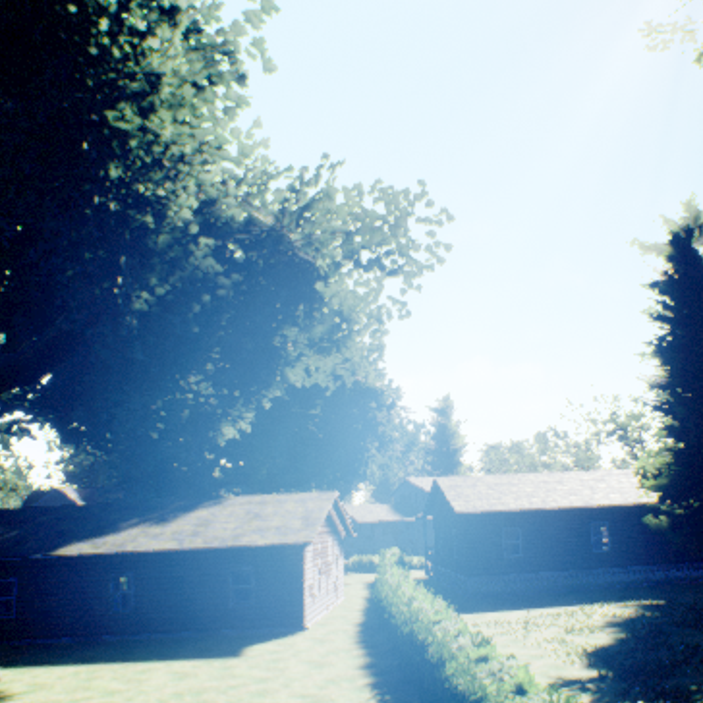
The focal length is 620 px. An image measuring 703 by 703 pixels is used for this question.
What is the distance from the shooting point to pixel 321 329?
73.5 feet

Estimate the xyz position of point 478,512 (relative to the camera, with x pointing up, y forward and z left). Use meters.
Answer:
(-8.46, 30.95, -6.63)

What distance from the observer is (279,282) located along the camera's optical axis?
24526 millimetres

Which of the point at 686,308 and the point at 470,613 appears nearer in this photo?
the point at 470,613

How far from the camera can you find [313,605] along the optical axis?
86.7 feet

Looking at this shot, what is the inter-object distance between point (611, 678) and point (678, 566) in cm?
2123

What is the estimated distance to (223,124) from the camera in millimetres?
22000

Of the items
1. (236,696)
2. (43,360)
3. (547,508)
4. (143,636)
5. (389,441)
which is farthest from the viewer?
(389,441)

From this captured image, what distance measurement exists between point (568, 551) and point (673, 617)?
32.0 feet

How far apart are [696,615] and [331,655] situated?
46.8ft

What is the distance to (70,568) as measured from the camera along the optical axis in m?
26.7

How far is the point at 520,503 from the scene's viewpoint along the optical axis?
105 ft

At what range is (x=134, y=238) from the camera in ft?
57.5

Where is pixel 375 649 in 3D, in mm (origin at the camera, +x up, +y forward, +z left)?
(-10072, 20030, -853)

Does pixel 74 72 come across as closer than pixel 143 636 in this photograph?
Yes

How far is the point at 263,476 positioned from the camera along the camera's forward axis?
48.2 meters

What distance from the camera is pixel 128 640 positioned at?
1005 inches

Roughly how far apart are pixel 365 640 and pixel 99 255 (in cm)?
1548

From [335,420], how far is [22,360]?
25918 mm

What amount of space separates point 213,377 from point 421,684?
13.2 metres

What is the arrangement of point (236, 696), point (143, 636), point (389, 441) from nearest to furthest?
point (236, 696) < point (143, 636) < point (389, 441)

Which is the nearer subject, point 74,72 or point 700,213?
point 74,72

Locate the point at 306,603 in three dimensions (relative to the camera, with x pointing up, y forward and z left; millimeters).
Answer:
(-10466, 25059, 1789)
